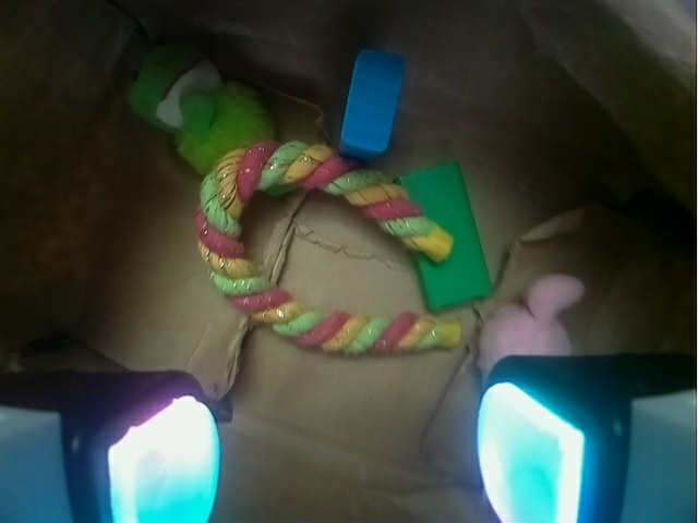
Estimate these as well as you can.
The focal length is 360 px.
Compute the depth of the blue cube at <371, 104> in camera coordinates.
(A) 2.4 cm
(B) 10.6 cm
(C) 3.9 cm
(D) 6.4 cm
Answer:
B
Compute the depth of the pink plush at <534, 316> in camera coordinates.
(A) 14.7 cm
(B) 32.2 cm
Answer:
A
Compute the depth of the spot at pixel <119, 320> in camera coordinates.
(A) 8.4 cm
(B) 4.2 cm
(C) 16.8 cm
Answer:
C
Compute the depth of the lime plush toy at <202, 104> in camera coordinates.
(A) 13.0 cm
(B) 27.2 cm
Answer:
A
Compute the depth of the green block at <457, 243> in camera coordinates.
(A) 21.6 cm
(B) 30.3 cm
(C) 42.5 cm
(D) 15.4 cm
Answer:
D
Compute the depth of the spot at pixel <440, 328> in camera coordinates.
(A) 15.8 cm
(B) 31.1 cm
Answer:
A
